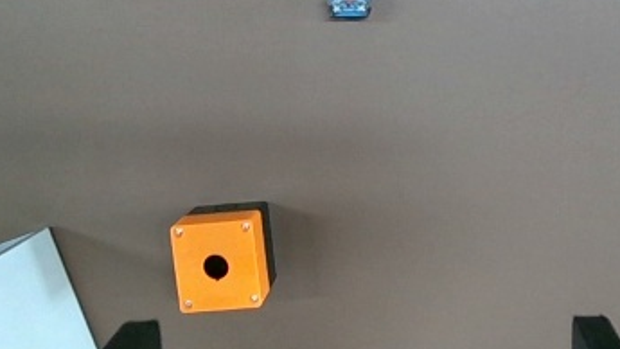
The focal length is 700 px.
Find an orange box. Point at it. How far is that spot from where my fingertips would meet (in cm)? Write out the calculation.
Where the fingertips would meet: at (368, 330), depth: about 16.4 cm
Orange box: at (220, 245), depth: about 59.8 cm
Forward = object depth - fingertip depth = 59.8 - 16.4 = 43.4 cm
Right of the fingertips: about -15.6 cm
Down from the fingertips: about 8.6 cm
Straight-line distance = sqrt(forward^2 + right^2 + down^2) = sqrt(43.4^2 + (-15.6)^2 + 8.6^2) = 46.9 cm
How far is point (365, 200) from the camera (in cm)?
65.4
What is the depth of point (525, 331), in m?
0.661
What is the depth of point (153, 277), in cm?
66.5
